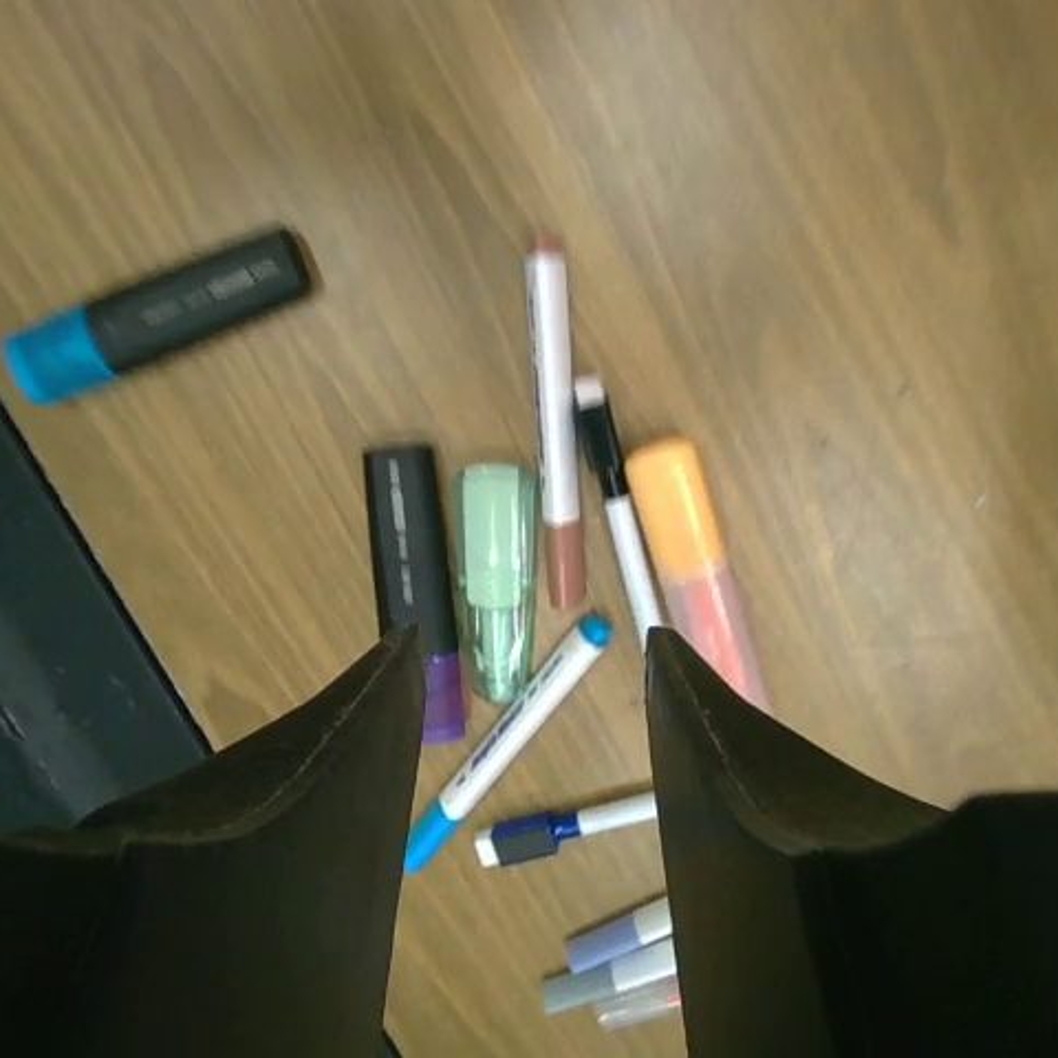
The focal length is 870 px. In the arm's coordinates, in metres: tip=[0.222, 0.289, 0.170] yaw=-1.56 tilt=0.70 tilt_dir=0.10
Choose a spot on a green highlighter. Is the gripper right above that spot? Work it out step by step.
Green highlighter: at (499, 578)
Spot straight below the gripper: (584, 513)
Gap right in the image ≈ -0.029 m
Gap up in the image ≈ -0.021 m
Image right, in the arm's axes = (cos(yaw), sin(yaw)) = (cos(-1.56), sin(-1.56)) = (0.011, -1.000)
Image up, in the arm's axes = (-sin(yaw), cos(yaw)) = (1.000, 0.011)
Move = gap right * image right + gap up * image up = -0.029 * (0.011, -1.000) + (-0.021) * (1.000, 0.011) = (-0.021, 0.029) m
New position = tip + move = (0.222, 0.289) + (-0.021, 0.029) = (0.201, 0.318) m
Distance to move = sqrt((-0.021)^2 + 0.029^2) = 0.036 m
Lined up (within 0.02 m)? 0.036 >= 0.02, so no
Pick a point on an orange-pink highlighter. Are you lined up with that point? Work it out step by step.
Orange-pink highlighter: at (699, 574)
Spot straight below the gripper: (584, 513)
Gap right in the image ≈ 0.038 m
Gap up in the image ≈ -0.018 m
Image right, in the arm's axes = (cos(yaw), sin(yaw)) = (cos(-1.56), sin(-1.56)) = (0.011, -1.000)
Image up, in the arm's axes = (-sin(yaw), cos(yaw)) = (1.000, 0.011)
Move = gap right * image right + gap up * image up = 0.038 * (0.011, -1.000) + (-0.018) * (1.000, 0.011) = (-0.018, -0.038) m
New position = tip + move = (0.222, 0.289) + (-0.018, -0.038) = (0.204, 0.251) m
Distance to move = sqrt((-0.018)^2 + (-0.038)^2) = 0.042 m
Lined up (within 0.02 m)? 0.042 >= 0.02, so no
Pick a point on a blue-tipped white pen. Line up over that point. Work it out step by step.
Blue-tipped white pen: at (508, 739)
Spot straight below the gripper: (584, 513)
Gap right in the image ≈ -0.029 m
Gap up in the image ≈ -0.083 m
Image right, in the arm's axes = (cos(yaw), sin(yaw)) = (cos(-1.56), sin(-1.56)) = (0.011, -1.000)
Image up, in the arm's axes = (-sin(yaw), cos(yaw)) = (1.000, 0.011)
Move = gap right * image right + gap up * image up = -0.029 * (0.011, -1.000) + (-0.083) * (1.000, 0.011) = (-0.083, 0.028) m
New position = tip + move = (0.222, 0.289) + (-0.083, 0.028) = (0.139, 0.317) m
Distance to move = sqrt((-0.083)^2 + 0.028^2) = 0.088 m
Lined up already (within 0.02 m)? 0.088 >= 0.02, so no
